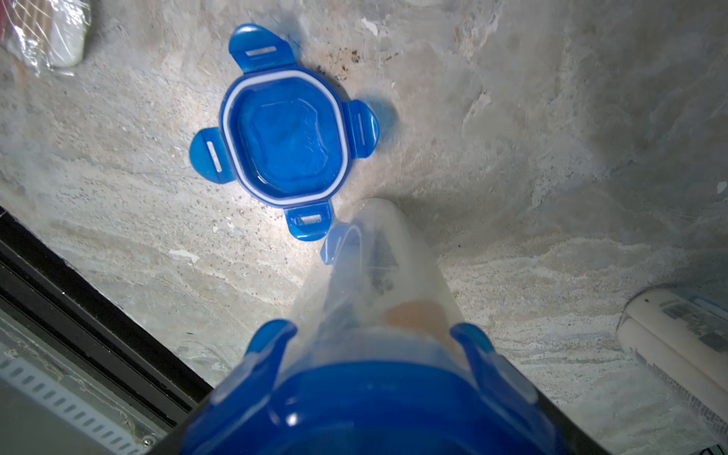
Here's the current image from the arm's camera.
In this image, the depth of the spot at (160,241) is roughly 20.4 centimeters.
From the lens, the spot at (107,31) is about 15.5 centimeters away.
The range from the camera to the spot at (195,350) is 24.3 centimeters.
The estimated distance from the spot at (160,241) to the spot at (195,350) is 10.6 centimeters.
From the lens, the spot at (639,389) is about 27.0 centimeters away.
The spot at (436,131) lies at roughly 17.7 centimeters from the camera.
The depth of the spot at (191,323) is 23.3 centimeters.
